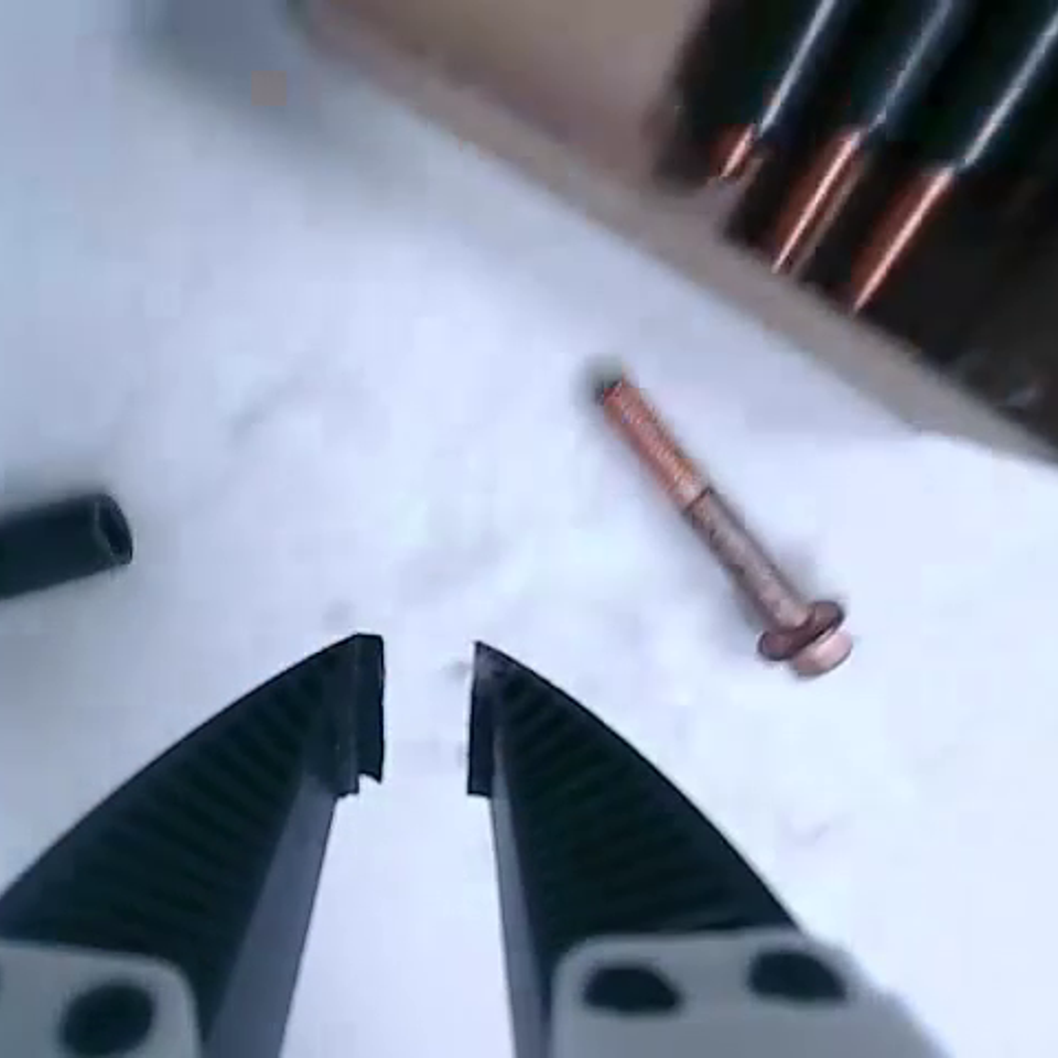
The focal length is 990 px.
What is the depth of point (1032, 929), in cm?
23.2
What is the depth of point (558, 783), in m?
0.107
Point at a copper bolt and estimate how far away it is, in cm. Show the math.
Position in the image: (713, 514)
Endpoints: (604, 417), (835, 666)
Apparent size = √((835 - 604)² + (666 - 417)²) = 340 px
Actual size ≈ 7.1 cm
Distance from the camera = focal length · actual size / apparent size = 990 · 7.1 / 340 = 20.7 cm
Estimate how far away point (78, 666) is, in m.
0.220
